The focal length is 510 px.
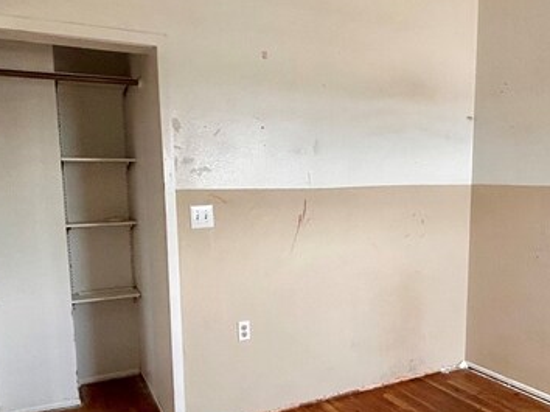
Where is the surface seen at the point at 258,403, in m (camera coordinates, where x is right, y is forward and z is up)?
(-0.09, 2.83, -1.13)

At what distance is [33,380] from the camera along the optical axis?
3087 millimetres

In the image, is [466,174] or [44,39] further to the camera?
[466,174]

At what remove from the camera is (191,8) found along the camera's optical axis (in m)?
2.59

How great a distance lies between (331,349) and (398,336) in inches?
20.2

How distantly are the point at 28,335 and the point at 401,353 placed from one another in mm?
2295

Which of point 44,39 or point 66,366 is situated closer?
point 44,39

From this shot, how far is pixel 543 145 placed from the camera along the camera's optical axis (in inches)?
114

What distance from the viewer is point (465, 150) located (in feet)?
11.1

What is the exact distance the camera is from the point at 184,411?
2.65m

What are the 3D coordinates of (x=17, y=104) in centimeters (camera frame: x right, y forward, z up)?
(-138, 300, 53)

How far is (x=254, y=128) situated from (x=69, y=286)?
1.49 m

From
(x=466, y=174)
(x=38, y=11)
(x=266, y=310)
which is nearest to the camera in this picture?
(x=38, y=11)

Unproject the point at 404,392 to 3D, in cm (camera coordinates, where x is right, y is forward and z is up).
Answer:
(83, 309, -120)

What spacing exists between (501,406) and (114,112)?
3.06m

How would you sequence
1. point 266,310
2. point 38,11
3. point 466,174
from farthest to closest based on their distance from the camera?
1. point 466,174
2. point 266,310
3. point 38,11

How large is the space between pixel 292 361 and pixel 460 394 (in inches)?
43.6

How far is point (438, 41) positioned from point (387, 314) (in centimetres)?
176

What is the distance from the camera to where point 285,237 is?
9.36ft

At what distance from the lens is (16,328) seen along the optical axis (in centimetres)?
306

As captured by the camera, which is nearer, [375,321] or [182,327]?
[182,327]

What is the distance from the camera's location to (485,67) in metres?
3.29

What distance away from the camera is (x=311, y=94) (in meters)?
2.87
